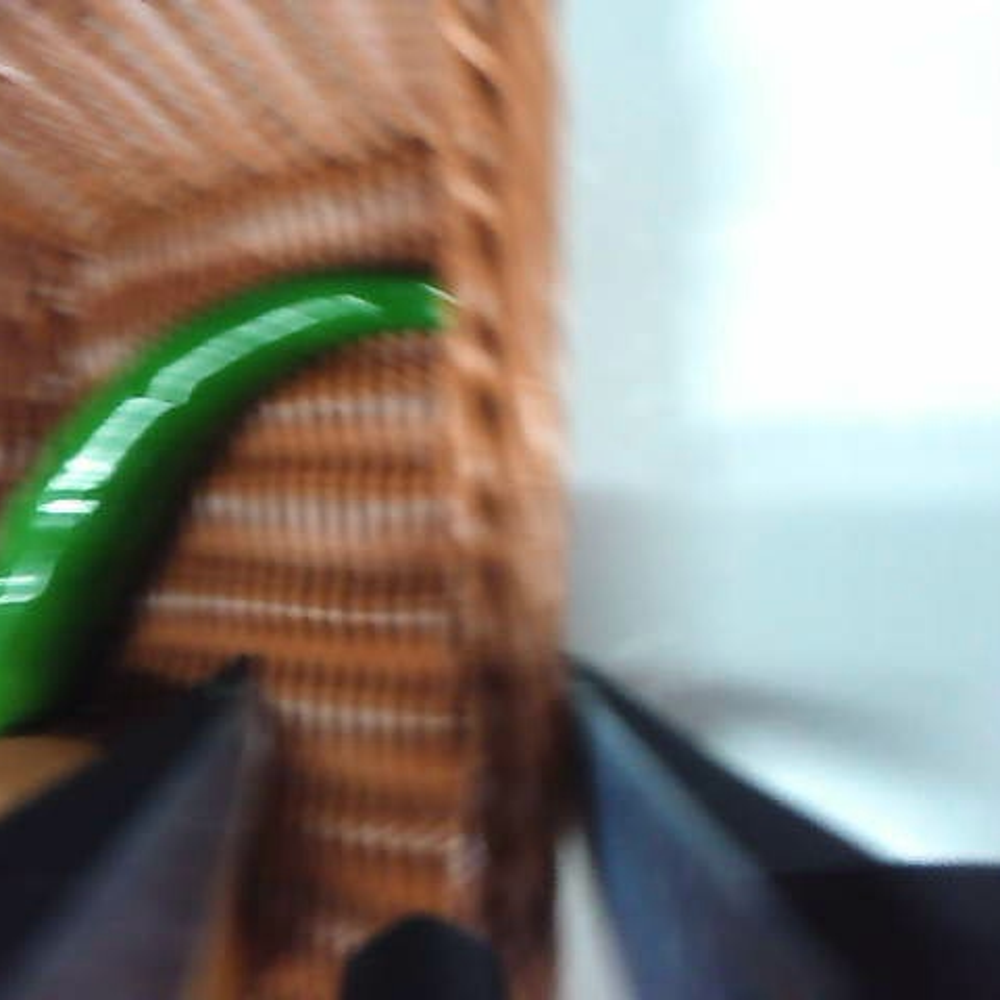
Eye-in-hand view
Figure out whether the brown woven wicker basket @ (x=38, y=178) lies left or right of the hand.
left
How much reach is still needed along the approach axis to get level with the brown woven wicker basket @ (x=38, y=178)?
14.2 cm
